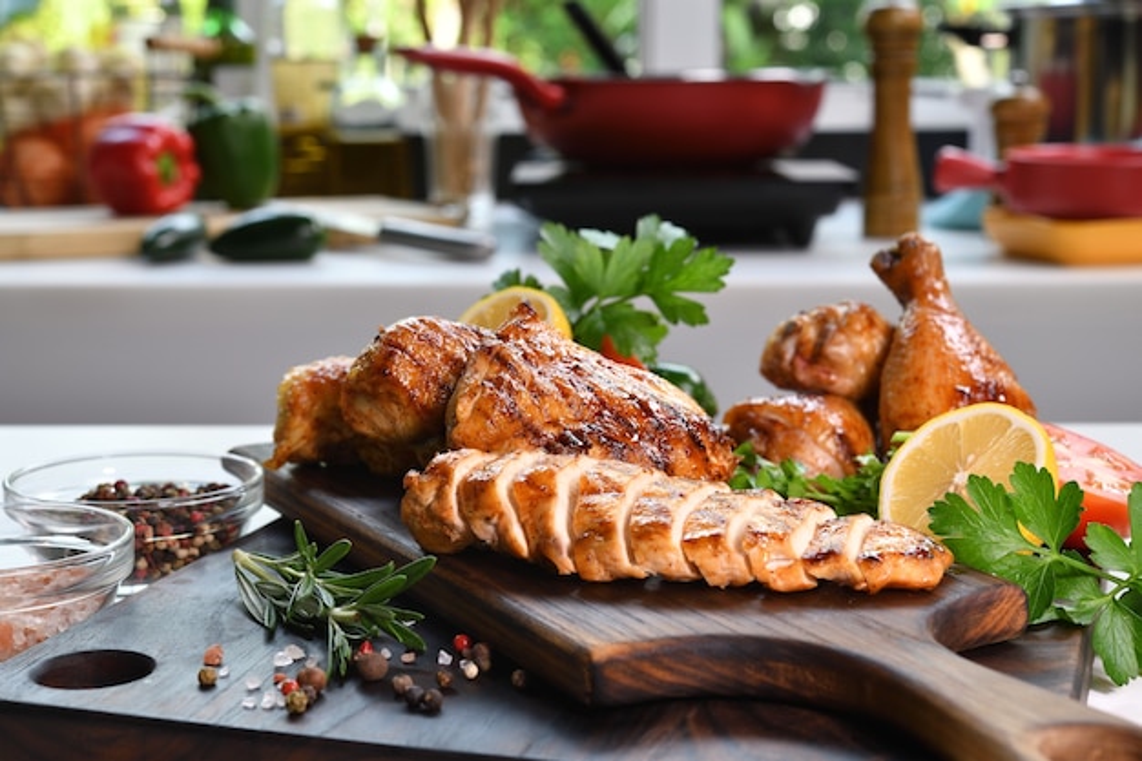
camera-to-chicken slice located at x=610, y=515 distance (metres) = 0.8
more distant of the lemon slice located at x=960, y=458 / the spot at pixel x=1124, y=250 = spot at pixel x=1124, y=250
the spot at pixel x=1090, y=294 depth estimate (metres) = 1.4
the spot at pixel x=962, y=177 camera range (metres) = 1.5
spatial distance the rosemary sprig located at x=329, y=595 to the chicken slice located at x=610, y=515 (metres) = 0.1
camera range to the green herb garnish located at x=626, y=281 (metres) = 1.0
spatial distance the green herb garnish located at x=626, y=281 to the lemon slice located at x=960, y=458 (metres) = 0.2
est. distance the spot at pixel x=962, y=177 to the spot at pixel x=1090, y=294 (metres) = 0.1
